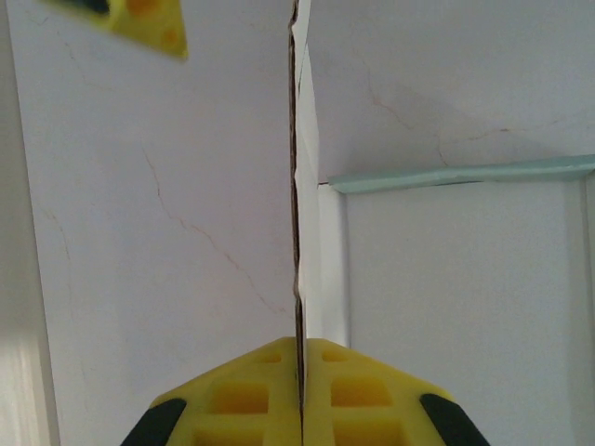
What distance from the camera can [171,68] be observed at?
31.6 centimetres

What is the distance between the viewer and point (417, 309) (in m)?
0.230

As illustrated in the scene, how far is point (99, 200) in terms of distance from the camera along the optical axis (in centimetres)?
37.9

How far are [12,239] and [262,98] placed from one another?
1.295 feet

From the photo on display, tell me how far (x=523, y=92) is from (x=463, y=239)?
0.280ft

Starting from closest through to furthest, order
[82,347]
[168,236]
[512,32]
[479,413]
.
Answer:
[512,32], [479,413], [168,236], [82,347]

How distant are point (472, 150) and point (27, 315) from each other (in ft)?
1.766

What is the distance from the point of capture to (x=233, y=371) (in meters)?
0.074

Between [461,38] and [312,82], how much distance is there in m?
0.095

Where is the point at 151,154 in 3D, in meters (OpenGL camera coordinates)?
(-0.136, 0.063, -0.337)

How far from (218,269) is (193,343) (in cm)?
7.8

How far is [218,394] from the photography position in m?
0.067

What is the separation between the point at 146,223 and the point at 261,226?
5.23 inches

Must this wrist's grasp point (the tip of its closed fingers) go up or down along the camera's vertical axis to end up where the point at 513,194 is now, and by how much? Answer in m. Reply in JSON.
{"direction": "up", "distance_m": 0.050}

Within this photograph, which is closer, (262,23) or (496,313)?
(496,313)

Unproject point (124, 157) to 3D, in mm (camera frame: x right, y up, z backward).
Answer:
(-170, 63, -355)

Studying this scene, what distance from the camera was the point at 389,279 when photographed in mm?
237

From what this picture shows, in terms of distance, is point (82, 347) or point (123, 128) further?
point (82, 347)

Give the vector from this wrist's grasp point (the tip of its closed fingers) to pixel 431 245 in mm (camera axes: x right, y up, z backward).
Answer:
(80, 21, -129)

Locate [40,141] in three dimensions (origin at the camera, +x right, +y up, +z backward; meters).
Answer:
(-0.302, 0.095, -0.424)

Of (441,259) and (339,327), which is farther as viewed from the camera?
(339,327)

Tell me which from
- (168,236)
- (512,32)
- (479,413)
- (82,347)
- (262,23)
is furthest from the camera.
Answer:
(82,347)

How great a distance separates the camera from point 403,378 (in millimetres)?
70

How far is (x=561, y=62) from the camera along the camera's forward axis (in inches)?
7.27

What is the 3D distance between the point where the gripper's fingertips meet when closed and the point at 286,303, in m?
0.186

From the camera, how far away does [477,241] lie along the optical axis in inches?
8.27

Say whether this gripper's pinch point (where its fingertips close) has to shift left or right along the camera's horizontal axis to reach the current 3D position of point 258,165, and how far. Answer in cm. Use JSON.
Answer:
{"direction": "left", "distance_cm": 3.2}
